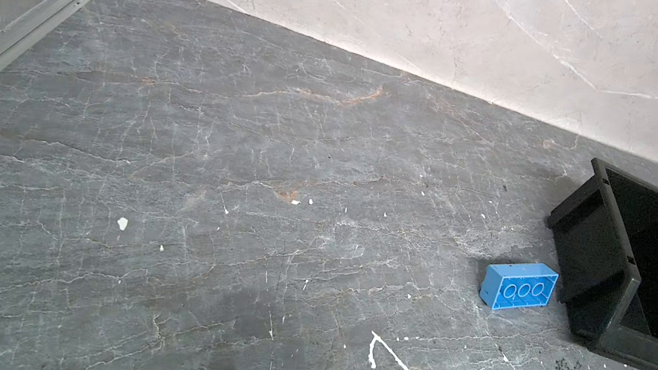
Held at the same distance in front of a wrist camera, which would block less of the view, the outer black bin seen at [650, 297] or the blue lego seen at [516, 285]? the blue lego
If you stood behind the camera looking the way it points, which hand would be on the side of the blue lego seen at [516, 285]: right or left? right
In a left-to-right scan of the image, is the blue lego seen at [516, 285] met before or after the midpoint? after
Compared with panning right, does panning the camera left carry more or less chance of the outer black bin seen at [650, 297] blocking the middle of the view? less
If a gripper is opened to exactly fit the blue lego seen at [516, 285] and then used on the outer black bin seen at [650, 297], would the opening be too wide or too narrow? too narrow
